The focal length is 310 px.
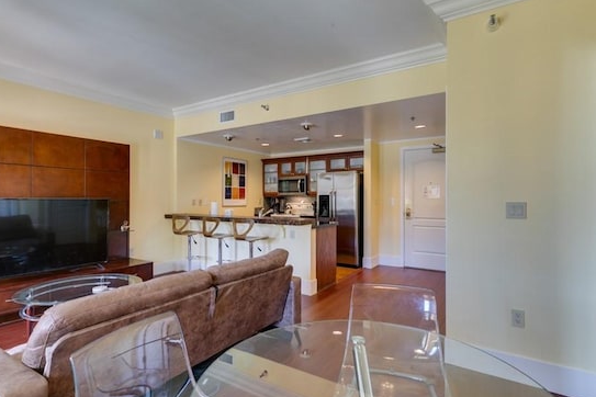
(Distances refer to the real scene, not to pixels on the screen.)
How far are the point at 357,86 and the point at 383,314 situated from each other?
245cm

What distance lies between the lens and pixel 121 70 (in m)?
3.55

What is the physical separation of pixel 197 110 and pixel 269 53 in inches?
88.0

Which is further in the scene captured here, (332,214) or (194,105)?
(332,214)

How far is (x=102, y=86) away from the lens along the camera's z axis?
406cm

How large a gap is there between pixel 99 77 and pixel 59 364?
349 cm

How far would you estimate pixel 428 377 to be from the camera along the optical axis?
1.75 meters

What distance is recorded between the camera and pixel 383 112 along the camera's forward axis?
3647 mm

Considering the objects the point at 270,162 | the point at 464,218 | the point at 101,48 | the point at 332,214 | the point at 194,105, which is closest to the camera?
the point at 464,218

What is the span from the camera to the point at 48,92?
383 centimetres

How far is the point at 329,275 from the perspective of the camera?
14.5 ft

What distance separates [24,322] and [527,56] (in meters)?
4.93

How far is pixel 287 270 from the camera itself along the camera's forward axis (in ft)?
8.72

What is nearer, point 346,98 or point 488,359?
point 488,359

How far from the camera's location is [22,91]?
3.62m

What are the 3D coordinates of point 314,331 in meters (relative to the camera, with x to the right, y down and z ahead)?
(0.14, 1.08, 2.55)

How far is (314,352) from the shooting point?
2366 millimetres

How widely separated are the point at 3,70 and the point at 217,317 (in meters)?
3.67

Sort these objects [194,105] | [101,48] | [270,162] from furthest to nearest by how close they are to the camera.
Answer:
[270,162], [194,105], [101,48]

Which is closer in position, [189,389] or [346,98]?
[189,389]

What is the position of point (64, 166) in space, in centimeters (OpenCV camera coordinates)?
(-281, -39, 383)

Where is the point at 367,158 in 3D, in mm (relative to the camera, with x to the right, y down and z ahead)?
(1184, -684, 5316)

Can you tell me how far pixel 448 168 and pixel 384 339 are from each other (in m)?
1.32
